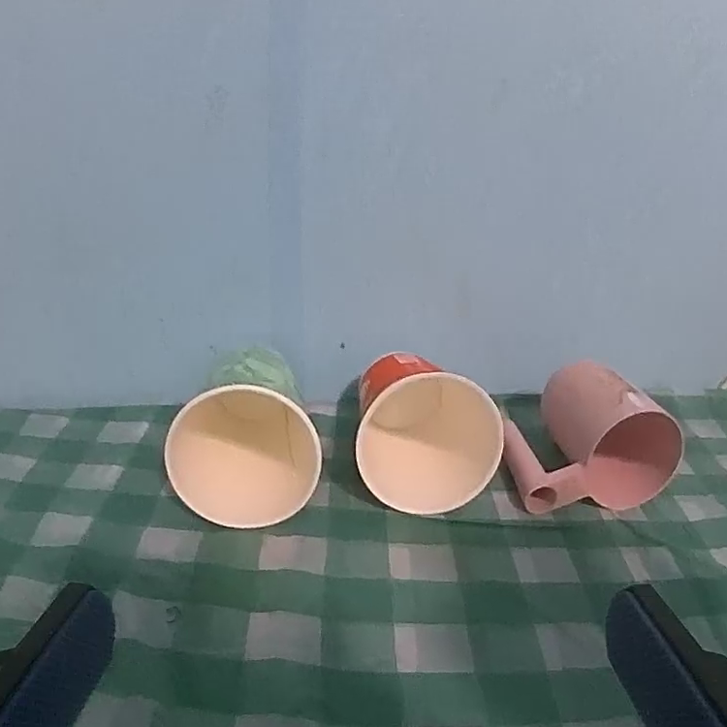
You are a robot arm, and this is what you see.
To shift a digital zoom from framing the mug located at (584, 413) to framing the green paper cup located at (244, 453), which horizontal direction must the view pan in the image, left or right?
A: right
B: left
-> B
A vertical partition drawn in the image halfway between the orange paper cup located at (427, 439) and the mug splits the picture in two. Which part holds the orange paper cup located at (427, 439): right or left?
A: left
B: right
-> A
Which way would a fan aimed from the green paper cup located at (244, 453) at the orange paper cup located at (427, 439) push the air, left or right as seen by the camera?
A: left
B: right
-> B
